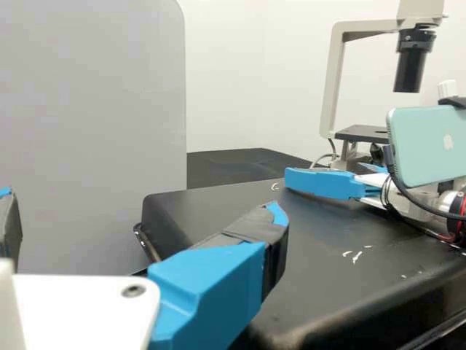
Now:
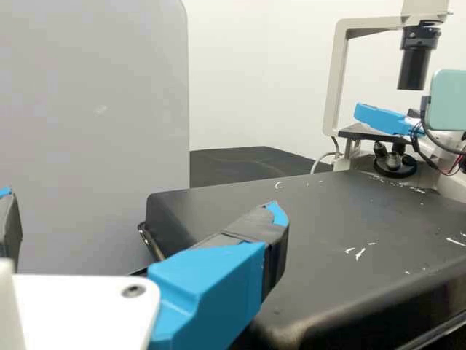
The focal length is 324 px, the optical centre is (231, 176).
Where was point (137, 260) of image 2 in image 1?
[134, 262]
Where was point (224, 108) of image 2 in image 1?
[221, 108]
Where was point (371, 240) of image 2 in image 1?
[368, 243]
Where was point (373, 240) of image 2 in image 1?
[370, 243]
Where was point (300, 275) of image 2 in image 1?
[297, 279]
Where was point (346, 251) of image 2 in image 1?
[344, 255]
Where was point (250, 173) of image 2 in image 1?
[246, 174]
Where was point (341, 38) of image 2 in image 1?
[337, 40]
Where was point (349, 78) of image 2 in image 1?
[346, 80]
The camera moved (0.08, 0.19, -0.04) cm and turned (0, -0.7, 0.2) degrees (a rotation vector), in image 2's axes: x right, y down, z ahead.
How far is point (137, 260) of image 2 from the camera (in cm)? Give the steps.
In image 1: (134, 262)
Lens distortion: small
Without the rotation = (134, 262) rotated by (0, 0.7, -0.2) degrees = (139, 262)
Parallax in x = 139 - 137 = 2 px, too small to triangulate
Estimated depth ≈ 35.3 cm
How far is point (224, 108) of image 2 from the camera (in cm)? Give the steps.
In image 1: (221, 108)
Lens distortion: small
Without the rotation = (221, 108) rotated by (0, 0.7, -0.2) degrees = (225, 108)
Parallax in x = 225 - 224 = 1 px, too small to triangulate
Estimated depth ≈ 101.7 cm
